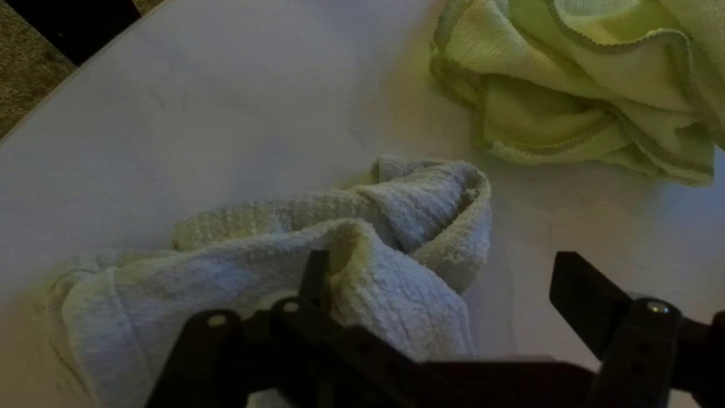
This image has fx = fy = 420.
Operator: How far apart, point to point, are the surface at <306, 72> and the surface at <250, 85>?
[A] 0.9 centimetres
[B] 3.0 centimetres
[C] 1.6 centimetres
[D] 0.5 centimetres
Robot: B
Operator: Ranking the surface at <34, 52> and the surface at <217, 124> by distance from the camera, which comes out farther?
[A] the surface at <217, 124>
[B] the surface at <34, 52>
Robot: B
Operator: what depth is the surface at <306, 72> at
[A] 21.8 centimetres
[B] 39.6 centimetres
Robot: A
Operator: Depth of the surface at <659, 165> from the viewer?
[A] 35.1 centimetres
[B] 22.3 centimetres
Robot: B
